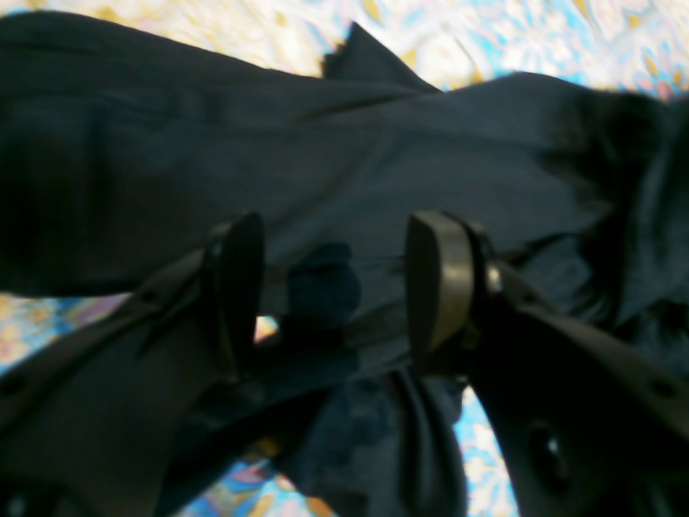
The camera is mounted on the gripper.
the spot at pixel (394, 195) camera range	0.17 metres
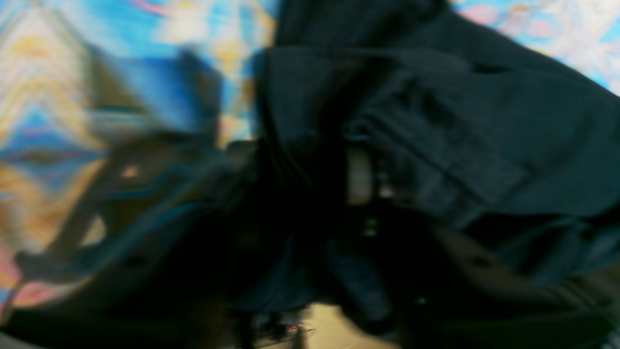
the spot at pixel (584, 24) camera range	0.12 metres
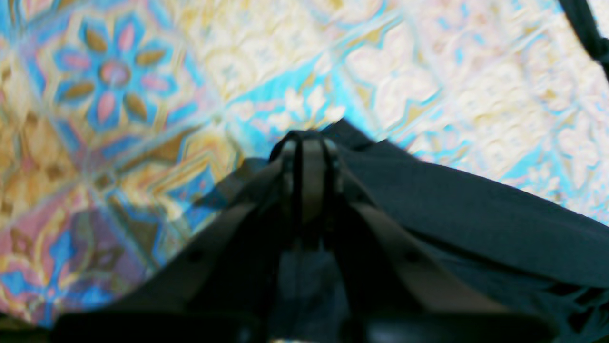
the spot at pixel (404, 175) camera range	0.19 metres
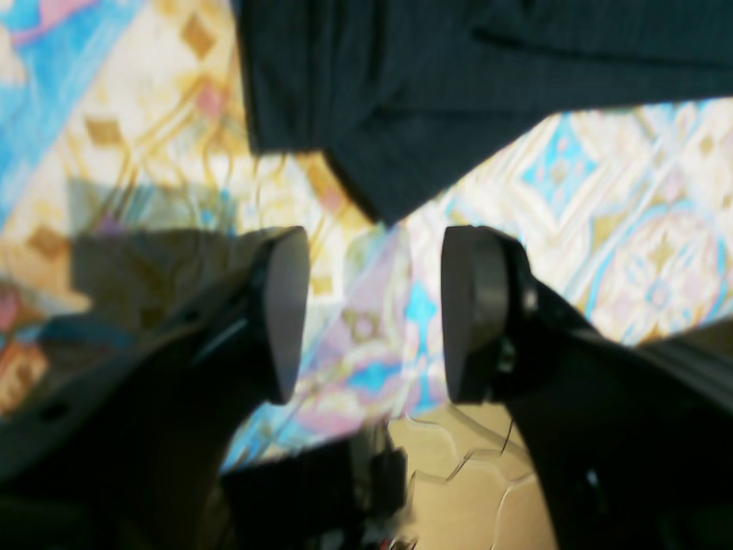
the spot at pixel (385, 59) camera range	0.13 metres
